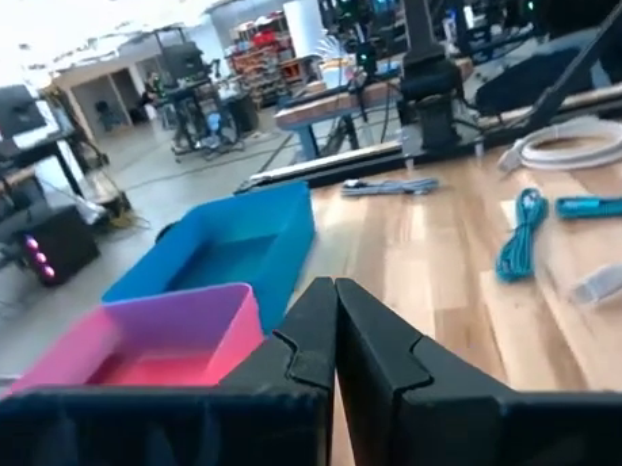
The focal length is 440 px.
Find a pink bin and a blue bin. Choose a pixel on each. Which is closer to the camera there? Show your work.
Pink bin: pixel (172, 339), depth ~ 42.8 cm
Blue bin: pixel (237, 240), depth ~ 65.9 cm
Depths: 42.8 < 65.9
Closer to the camera: pink bin
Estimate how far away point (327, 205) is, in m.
0.69
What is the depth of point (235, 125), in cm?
526.5
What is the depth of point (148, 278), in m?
0.52
